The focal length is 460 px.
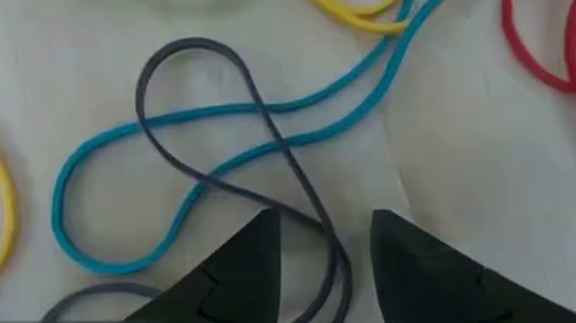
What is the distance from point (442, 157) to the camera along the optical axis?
0.115 metres

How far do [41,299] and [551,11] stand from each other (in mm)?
145

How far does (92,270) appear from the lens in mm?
104

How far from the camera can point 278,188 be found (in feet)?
0.362

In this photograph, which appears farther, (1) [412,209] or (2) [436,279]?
(1) [412,209]

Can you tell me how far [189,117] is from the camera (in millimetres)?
109

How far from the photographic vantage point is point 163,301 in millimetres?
64

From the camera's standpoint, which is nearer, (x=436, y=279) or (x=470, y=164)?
(x=436, y=279)

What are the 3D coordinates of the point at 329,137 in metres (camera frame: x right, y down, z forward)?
(0.010, -0.006, 0.112)

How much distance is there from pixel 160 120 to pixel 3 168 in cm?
3.7

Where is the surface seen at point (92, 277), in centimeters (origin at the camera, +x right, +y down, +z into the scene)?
(-4.5, 2.7, 10.5)

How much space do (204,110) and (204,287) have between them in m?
0.052

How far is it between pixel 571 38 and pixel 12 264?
14.7cm

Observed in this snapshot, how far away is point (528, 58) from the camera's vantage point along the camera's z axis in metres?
0.117

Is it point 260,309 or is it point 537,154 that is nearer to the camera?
point 260,309

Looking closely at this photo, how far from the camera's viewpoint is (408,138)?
11.4 centimetres

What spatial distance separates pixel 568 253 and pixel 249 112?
88 millimetres

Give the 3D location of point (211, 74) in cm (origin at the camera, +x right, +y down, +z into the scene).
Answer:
(-1.9, -2.1, 11.1)

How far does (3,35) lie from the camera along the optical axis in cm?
10.7

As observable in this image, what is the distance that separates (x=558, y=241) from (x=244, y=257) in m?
0.085

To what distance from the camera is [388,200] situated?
113mm
